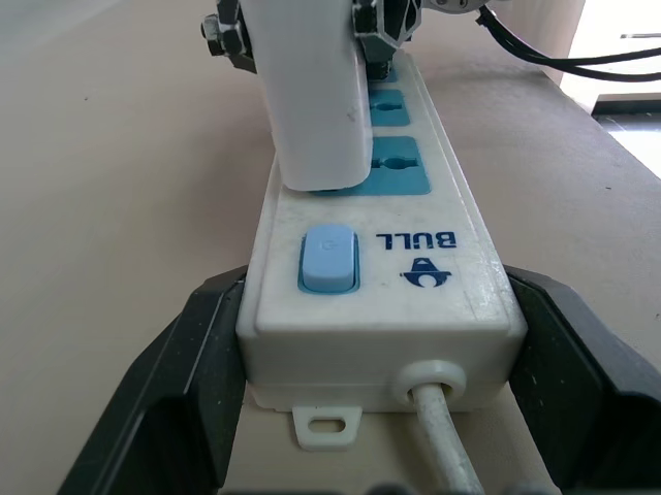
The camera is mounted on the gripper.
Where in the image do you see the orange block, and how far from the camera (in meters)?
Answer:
Not in this picture.
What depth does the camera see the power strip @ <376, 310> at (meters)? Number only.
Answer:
0.081
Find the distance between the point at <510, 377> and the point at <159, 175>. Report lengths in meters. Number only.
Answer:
0.164
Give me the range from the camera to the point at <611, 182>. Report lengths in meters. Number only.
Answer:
0.165
